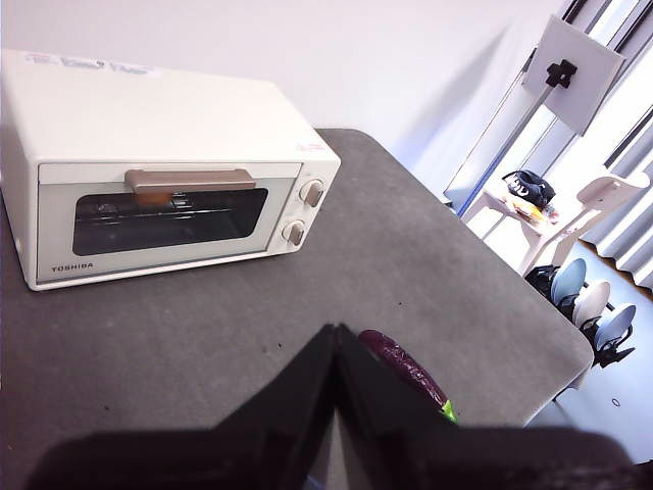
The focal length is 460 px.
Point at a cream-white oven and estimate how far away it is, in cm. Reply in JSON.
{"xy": [141, 168], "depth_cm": 46.0}
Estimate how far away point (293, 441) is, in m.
0.073
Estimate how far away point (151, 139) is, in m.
0.481
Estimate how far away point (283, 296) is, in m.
0.683
